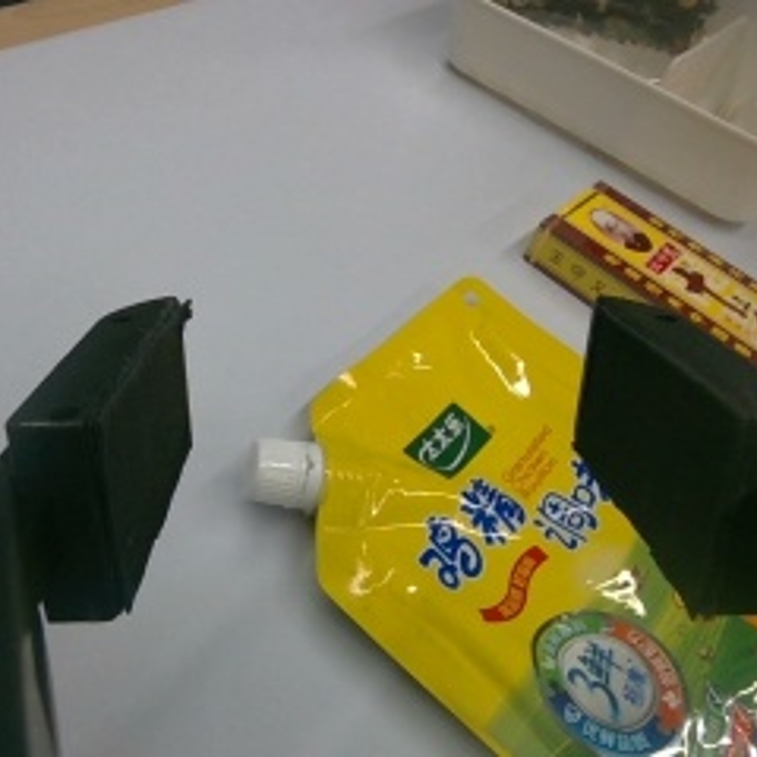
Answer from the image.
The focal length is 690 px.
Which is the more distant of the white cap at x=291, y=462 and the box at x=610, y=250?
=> I'd go with the box.
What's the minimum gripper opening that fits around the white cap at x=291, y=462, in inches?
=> Close to 0.8 in.
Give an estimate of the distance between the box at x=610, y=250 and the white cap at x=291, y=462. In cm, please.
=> approx 18.9 cm
